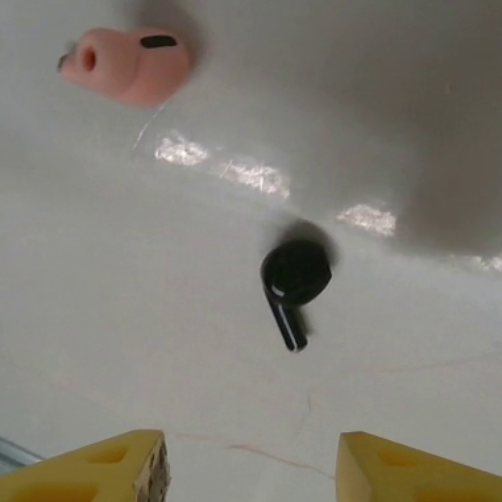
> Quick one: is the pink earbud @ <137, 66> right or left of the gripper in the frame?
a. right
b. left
b
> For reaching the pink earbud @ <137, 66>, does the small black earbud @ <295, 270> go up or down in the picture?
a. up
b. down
a
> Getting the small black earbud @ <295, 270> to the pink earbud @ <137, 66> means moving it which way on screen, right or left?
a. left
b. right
a
